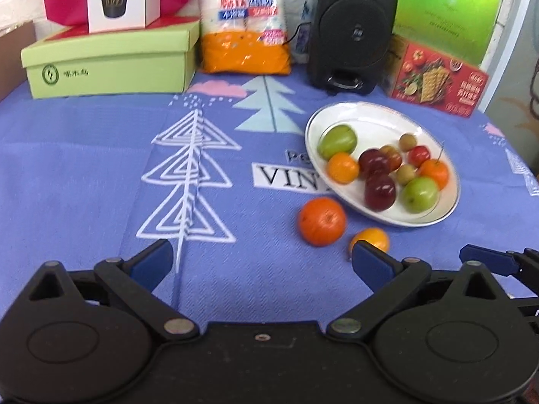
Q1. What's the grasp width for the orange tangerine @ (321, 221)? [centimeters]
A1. 4.2 cm

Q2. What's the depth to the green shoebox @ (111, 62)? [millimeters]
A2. 327 mm

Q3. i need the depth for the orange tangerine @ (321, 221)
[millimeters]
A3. 221 mm

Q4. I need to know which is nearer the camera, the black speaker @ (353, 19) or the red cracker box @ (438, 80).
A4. the black speaker

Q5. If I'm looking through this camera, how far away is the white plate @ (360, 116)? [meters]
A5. 0.366 m

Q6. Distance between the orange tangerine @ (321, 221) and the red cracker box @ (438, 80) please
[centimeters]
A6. 39.5 cm

